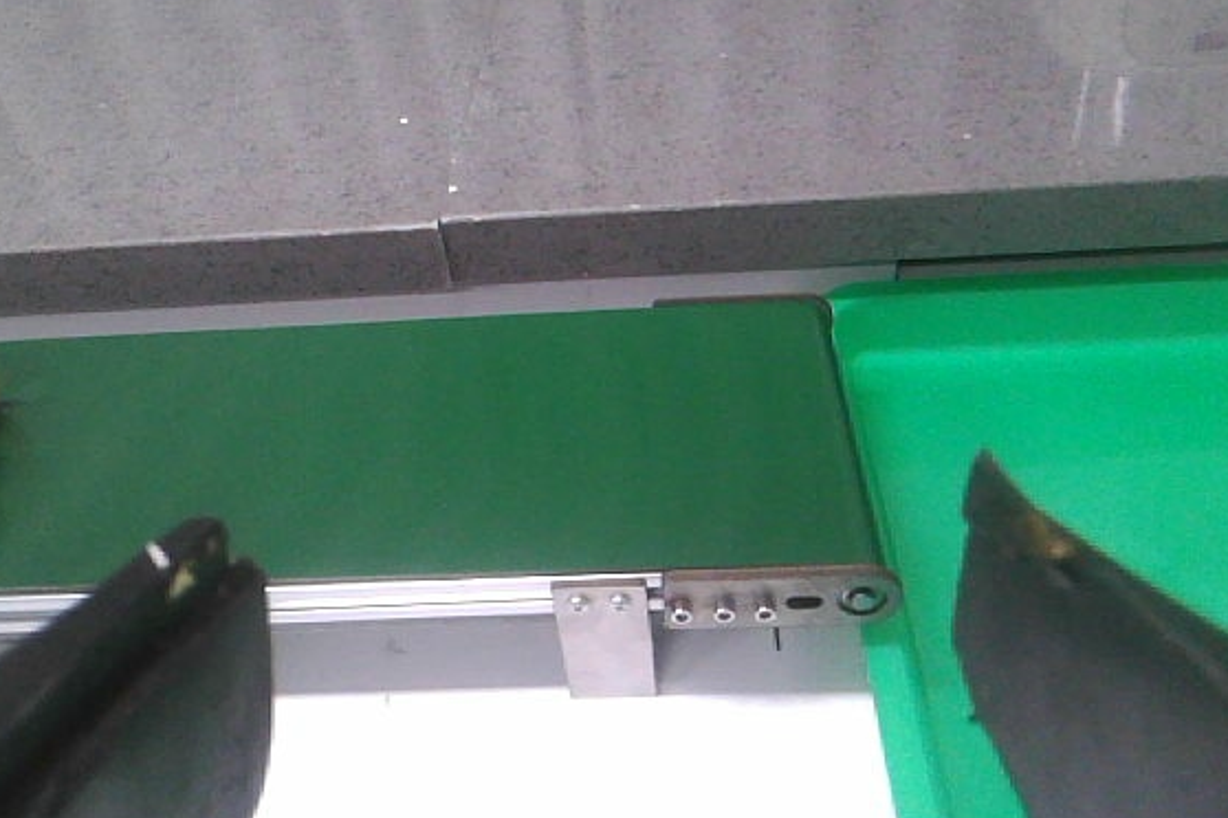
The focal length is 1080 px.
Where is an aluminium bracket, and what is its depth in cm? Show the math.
Pixel: (608, 634)
Edge pixels: (560, 641), (653, 635)
Size in the image = √((653 − 560)² + (641 − 635)²) = 93 px
Real size ≈ 3.4 cm
Distance = focal length × real size ÷ size in the image = 1080 × 3.4 ÷ 93 = 39.5 cm
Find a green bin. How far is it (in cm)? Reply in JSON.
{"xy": [1075, 407], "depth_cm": 51.6}
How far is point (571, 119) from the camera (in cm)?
60.1
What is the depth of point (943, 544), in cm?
46.2
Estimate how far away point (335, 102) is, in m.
0.650
